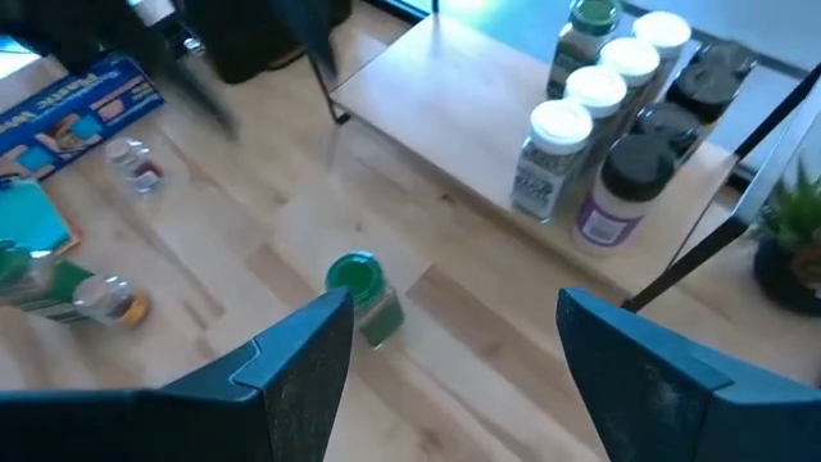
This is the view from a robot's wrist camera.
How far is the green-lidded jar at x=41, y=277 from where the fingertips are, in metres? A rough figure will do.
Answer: About 0.43 m.
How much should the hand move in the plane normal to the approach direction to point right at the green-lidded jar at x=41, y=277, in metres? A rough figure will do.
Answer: Left by 0.34 m, then down by 0.11 m.
